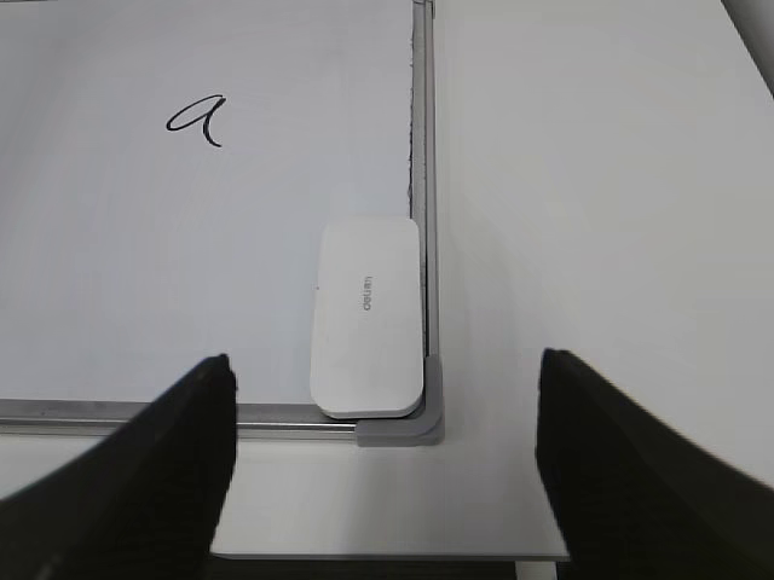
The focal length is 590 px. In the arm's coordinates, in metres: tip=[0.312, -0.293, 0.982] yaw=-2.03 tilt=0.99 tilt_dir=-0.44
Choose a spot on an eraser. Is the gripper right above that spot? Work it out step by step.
Eraser: pixel (368, 318)
Where the gripper would land: (389, 541)
Offset right in the image ≈ -0.011 m
Offset up in the image ≈ 0.115 m
Image right, in the arm's axes = (cos(yaw), sin(yaw)) = (cos(-2.03), sin(-2.03)) = (-0.443, -0.896)
Image up, in the arm's axes = (-sin(yaw), cos(yaw)) = (0.896, -0.443)
Move = offset right × image right + offset up × image up = -0.011 × (-0.443, -0.896) + 0.115 × (0.896, -0.443) = (0.108, -0.041) m
Target = tip + move = (0.312, -0.293) + (0.108, -0.041) = (0.420, -0.334) m
Length of the move = √(0.108² + (-0.041)²) = 0.116 m
Lined up (within 0.02 m)? 0.116 ≥ 0.02, so no
